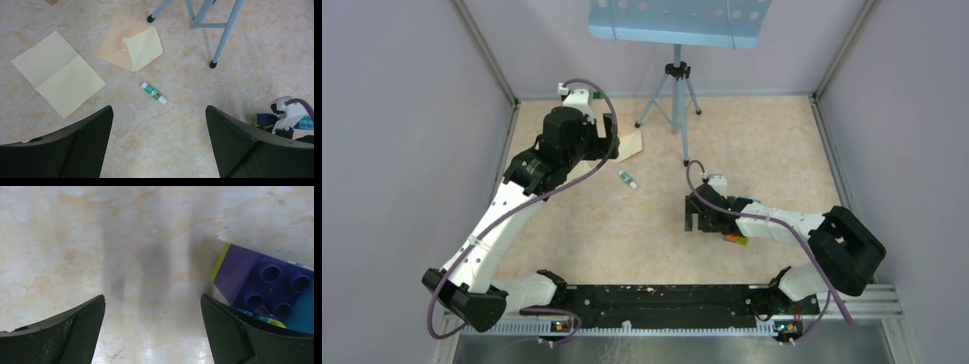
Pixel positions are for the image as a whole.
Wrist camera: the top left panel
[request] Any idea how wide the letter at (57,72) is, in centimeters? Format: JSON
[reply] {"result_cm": 14.2}
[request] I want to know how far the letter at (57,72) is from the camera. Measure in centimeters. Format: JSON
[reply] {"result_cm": 42.8}
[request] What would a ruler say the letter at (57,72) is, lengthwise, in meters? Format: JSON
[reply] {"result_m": 0.207}
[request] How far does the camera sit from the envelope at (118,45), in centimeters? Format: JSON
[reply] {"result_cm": 46.6}
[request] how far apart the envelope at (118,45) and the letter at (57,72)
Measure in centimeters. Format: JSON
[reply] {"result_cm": 18.1}
